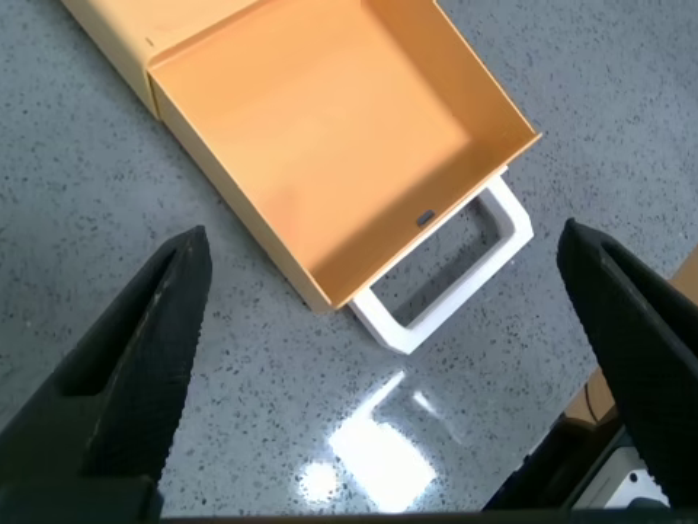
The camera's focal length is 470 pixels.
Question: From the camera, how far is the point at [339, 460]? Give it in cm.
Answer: Maybe 31.2 centimetres.

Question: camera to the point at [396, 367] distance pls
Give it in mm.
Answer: I'd say 334 millimetres.

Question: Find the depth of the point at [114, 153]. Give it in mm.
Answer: Depth: 311 millimetres.

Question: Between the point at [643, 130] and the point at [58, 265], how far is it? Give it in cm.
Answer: I'd say 49.6 centimetres.

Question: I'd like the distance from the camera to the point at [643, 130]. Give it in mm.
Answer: Roughly 438 millimetres from the viewpoint.

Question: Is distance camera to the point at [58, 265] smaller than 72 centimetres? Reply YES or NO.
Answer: YES

